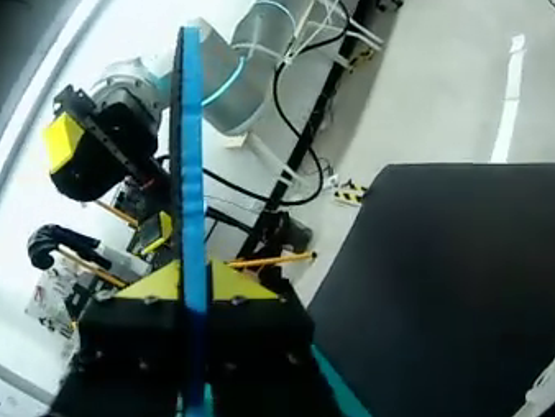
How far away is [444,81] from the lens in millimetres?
1817

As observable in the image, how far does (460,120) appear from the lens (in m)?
1.594

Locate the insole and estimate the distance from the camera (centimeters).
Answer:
(188, 166), 9.8 centimeters

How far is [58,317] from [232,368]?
12.372ft

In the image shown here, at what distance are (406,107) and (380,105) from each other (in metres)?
0.361

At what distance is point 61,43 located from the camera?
7.453 feet

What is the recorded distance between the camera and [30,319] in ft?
9.431

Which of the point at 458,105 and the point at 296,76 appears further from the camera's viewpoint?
the point at 296,76

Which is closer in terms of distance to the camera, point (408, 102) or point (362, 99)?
point (408, 102)

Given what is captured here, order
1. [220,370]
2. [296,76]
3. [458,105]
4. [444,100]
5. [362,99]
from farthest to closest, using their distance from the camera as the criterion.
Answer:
[296,76] > [362,99] > [444,100] > [458,105] > [220,370]

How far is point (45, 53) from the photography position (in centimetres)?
217.2

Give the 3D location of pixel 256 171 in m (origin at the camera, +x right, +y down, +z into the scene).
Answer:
(-0.191, -0.346, 3.230)

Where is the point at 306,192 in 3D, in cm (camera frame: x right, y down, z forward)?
(24.9, -12.9, 299.5)

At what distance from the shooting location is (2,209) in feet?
8.547

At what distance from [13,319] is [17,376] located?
2.480 ft

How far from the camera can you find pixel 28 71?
2156mm

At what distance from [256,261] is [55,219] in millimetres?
1919

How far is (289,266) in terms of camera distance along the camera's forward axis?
103.12 inches
